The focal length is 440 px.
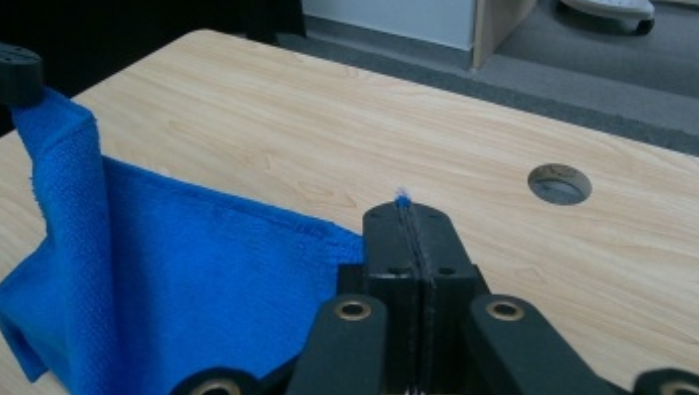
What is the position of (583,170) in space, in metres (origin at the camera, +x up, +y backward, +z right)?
(0.023, -0.364, 0.198)

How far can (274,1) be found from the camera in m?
1.61

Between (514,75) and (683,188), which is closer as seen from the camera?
(683,188)

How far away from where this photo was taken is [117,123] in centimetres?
50.0

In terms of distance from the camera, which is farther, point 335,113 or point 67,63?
point 67,63

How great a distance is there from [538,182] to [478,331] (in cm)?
32.9

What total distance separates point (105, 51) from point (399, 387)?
4.907 ft

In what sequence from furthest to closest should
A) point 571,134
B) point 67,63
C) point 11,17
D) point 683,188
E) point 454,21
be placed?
point 454,21, point 67,63, point 11,17, point 571,134, point 683,188

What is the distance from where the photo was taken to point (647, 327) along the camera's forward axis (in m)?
0.26

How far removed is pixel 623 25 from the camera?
167.3 cm

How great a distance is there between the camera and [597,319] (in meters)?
0.27

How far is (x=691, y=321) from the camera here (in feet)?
0.86

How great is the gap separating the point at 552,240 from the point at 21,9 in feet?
4.37

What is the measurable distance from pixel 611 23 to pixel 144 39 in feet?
5.59

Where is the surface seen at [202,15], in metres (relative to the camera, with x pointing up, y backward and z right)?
(0.627, -1.536, -0.504)

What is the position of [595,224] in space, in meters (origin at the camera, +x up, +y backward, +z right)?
(-0.020, -0.322, 0.185)

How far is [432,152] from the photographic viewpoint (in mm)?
403

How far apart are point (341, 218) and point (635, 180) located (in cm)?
24.3

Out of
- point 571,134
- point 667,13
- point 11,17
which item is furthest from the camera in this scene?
point 667,13

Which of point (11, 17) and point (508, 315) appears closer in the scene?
point (508, 315)

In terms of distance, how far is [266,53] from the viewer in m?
0.58

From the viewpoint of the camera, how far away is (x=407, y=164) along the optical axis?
0.40 metres

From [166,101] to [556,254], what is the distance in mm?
448
